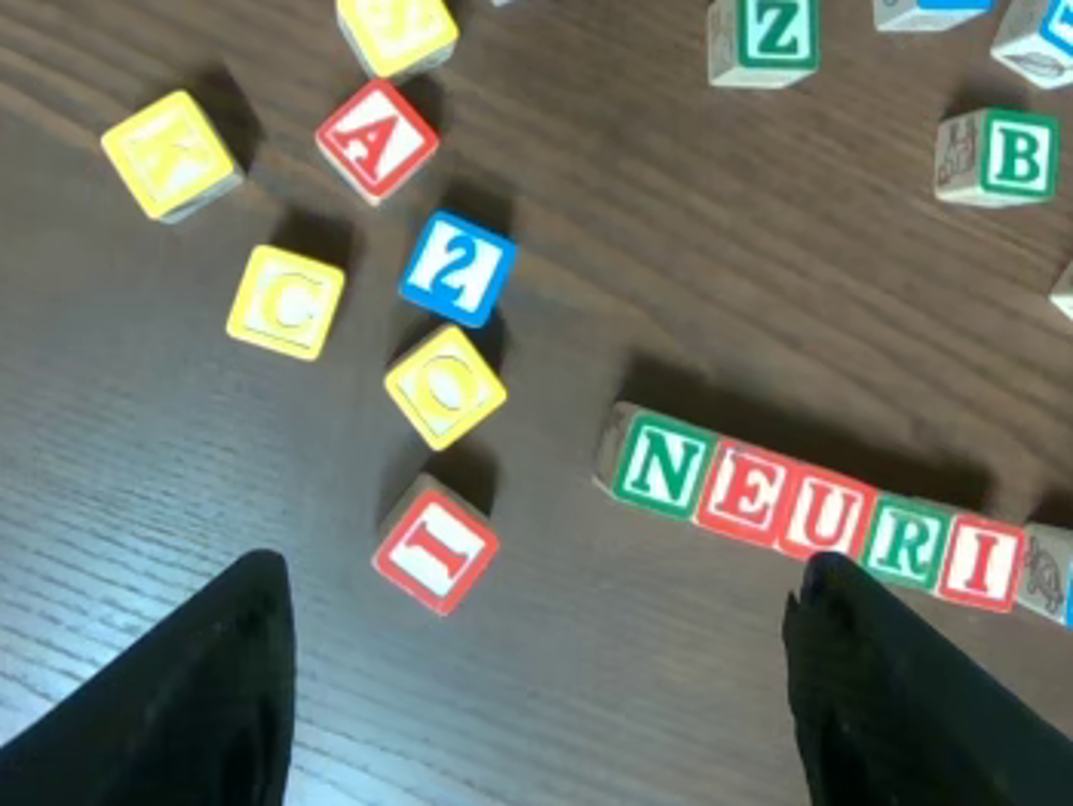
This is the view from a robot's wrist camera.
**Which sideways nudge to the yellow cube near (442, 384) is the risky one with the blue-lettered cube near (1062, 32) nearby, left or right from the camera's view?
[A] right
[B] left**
A

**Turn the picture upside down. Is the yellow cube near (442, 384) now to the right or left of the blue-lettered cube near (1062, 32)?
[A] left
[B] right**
B

